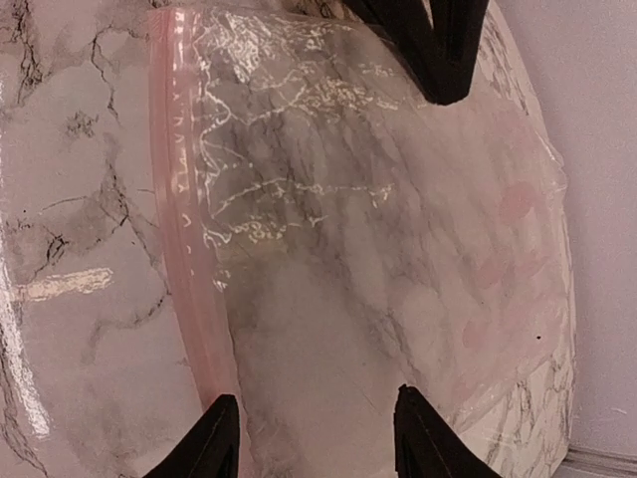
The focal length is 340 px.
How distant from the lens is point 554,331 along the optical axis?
362 millimetres

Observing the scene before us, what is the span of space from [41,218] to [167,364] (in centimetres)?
9.1

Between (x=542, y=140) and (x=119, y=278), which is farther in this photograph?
(x=542, y=140)

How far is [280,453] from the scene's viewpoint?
0.17 meters

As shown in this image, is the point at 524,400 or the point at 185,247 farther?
the point at 524,400

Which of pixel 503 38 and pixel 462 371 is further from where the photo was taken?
pixel 503 38

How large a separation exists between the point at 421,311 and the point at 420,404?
0.521 feet

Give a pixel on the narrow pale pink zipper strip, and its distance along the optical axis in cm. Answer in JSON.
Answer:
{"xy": [184, 250], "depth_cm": 15.8}

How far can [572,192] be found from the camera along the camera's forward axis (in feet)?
1.38

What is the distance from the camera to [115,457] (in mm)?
125

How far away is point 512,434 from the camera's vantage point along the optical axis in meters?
0.29

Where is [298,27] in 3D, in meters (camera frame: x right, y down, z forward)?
(-0.008, -0.142, 0.205)

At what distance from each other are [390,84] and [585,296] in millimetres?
467

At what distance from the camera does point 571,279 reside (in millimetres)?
410

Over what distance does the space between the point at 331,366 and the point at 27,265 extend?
17.0cm

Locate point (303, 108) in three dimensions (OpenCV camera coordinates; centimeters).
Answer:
(-0.4, -7.8, 19.9)

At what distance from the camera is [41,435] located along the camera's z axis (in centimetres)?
10.8

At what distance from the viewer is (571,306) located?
40.4 cm
